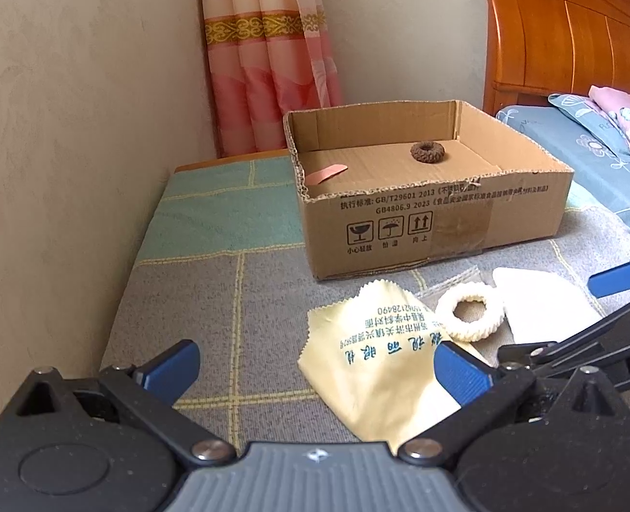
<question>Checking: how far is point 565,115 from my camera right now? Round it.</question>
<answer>0.98 m.</answer>
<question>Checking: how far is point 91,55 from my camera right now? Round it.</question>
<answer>0.26 m.</answer>
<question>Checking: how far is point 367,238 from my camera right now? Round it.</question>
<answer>0.27 m.</answer>
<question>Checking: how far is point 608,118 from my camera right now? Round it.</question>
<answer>0.79 m.</answer>
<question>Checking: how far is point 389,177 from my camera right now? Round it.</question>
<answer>0.39 m.</answer>
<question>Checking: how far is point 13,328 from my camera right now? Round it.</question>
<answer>0.16 m.</answer>
